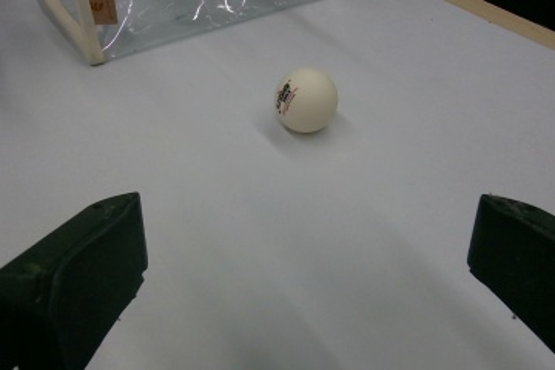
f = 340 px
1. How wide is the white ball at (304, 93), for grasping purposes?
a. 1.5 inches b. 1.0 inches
a.
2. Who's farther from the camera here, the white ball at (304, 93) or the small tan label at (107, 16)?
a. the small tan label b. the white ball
a.
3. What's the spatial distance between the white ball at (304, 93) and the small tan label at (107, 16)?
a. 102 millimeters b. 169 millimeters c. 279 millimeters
b.
